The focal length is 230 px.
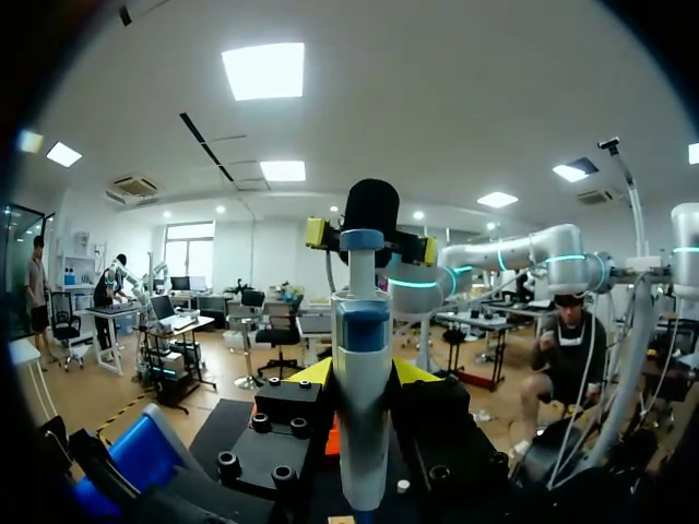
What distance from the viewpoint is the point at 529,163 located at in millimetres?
2212

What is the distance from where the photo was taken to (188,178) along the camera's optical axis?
257.0 centimetres

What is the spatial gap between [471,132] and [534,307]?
2408 mm

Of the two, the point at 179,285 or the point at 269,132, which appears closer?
the point at 269,132

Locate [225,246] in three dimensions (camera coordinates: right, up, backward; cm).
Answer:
(-314.5, 62.7, -474.8)

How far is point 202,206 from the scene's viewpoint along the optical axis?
11.898ft

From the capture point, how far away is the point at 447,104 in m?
1.531

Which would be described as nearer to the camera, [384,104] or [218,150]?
[384,104]

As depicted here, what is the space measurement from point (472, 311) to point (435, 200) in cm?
251.7

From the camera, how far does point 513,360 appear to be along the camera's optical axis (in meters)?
2.632

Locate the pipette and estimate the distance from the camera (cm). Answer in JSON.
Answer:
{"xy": [362, 414], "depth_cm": 8.5}

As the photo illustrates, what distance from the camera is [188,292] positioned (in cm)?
437.7

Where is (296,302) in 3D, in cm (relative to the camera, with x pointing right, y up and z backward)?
(-83.1, -39.1, -293.7)

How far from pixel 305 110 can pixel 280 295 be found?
10.084 ft

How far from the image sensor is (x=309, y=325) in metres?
1.941

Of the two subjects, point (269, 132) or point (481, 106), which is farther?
point (269, 132)

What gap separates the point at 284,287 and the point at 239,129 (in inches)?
108.67

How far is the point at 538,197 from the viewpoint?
323.6 cm
